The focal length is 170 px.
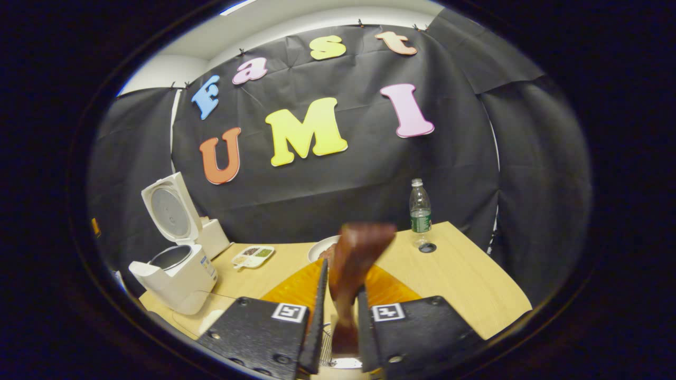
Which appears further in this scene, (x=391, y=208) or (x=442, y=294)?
(x=391, y=208)

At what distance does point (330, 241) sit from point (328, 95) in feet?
2.382

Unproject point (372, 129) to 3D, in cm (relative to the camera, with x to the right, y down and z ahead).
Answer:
(14.2, -31.1, 65.9)

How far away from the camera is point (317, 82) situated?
65.6 centimetres

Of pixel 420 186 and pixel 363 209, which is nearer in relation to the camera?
pixel 420 186

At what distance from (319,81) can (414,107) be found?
0.474 metres

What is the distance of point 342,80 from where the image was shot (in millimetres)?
639

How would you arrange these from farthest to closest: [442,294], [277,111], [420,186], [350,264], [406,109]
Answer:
1. [277,111]
2. [406,109]
3. [420,186]
4. [442,294]
5. [350,264]

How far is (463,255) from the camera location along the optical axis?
341 millimetres

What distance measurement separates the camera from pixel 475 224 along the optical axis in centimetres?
67.5

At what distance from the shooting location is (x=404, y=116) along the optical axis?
24.27 inches

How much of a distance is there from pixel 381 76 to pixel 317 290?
89.2 centimetres

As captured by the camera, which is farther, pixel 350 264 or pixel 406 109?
pixel 406 109

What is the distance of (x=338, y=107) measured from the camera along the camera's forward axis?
0.671m

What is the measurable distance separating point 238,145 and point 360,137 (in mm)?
597

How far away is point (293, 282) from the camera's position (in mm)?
99

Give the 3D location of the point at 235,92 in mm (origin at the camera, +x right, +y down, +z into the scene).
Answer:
(-592, -655, 654)

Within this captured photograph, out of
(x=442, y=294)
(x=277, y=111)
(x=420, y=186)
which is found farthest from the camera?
(x=277, y=111)

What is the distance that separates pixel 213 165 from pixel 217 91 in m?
0.550

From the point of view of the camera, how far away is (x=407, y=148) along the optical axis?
645 mm

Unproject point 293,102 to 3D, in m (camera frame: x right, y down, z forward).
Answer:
(-0.219, -0.502, 0.690)

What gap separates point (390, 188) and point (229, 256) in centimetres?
80.0

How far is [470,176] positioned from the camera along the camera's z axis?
24.23 inches
